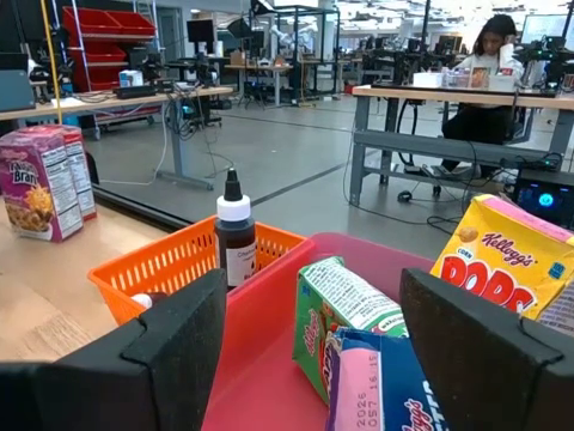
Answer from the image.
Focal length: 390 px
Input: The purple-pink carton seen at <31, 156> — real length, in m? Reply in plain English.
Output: At its longest, the purple-pink carton seen at <31, 156> measures roughly 0.123 meters.
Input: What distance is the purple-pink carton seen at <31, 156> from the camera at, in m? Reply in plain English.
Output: Relative to the camera, the purple-pink carton seen at <31, 156> sits at a depth of 0.428 meters.
